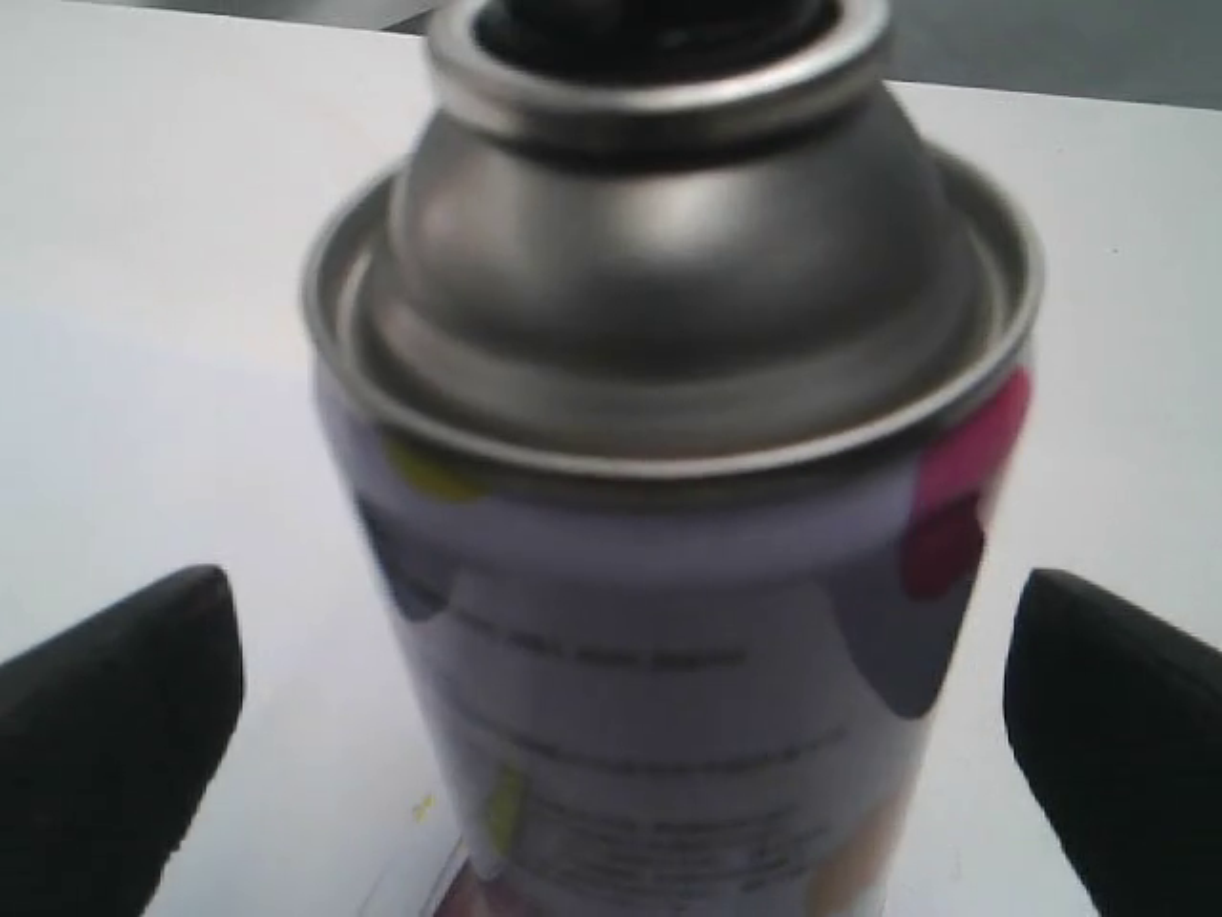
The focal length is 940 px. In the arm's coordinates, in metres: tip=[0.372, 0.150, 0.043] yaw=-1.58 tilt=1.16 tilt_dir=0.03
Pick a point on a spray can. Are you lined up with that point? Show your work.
Spray can: pixel (621, 562)
Spot straight below the gripper: (636, 879)
Error right in the image ≈ 0.002 m
Error up in the image ≈ -0.027 m (as if seen from straight overhead; perspective puts the point's pixel above the landing spot)
Image right, in the arm's axes = (cos(yaw), sin(yaw)) = (cos(-1.58), sin(-1.58)) = (-0.009, -1.000)
Image up, in the arm's axes = (-sin(yaw), cos(yaw)) = (1.000, -0.009)
Move = error right × image right + error up × image up = 0.002 × (-0.009, -1.000) + (-0.027) × (1.000, -0.009) = (-0.027, -0.002) m
Target = tip + move = (0.372, 0.150) + (-0.027, -0.002) = (0.345, 0.148) m
Length of the move = √((-0.027)² + (-0.002)²) = 0.027 m
Lined up (within 0.02 m)? 0.027 ≥ 0.02, so no
